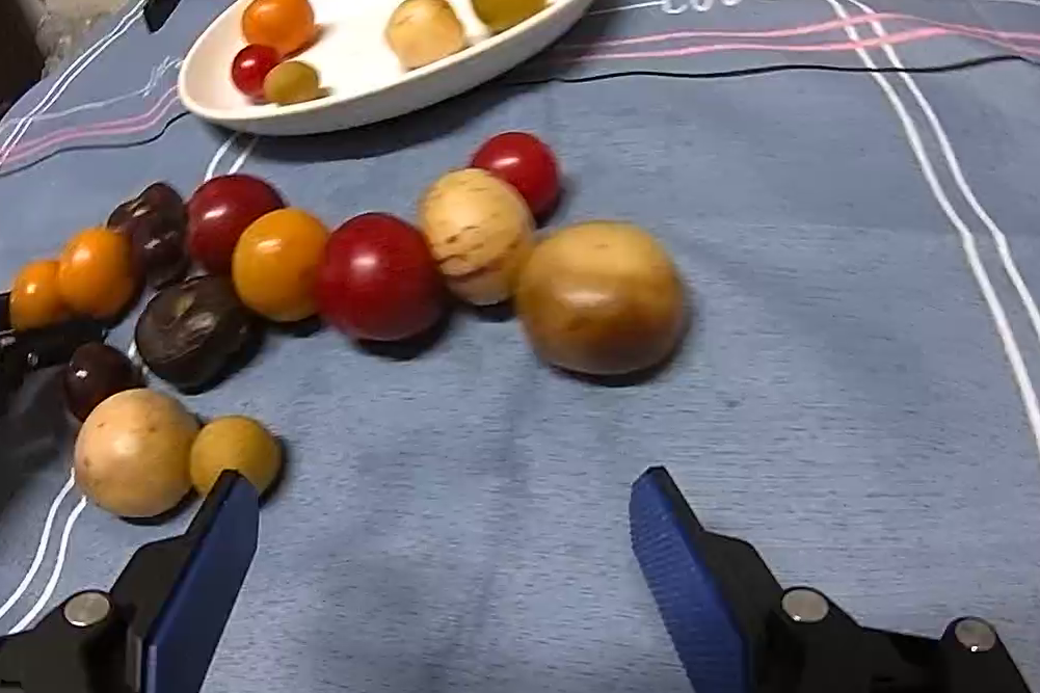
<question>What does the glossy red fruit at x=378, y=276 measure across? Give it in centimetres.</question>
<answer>3.6 cm</answer>
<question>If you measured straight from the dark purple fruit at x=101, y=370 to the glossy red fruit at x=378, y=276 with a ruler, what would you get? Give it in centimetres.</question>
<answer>11.1 cm</answer>
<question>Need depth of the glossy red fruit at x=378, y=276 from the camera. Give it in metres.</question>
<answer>0.177 m</answer>
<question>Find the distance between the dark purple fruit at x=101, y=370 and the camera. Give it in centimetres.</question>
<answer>20.3 cm</answer>
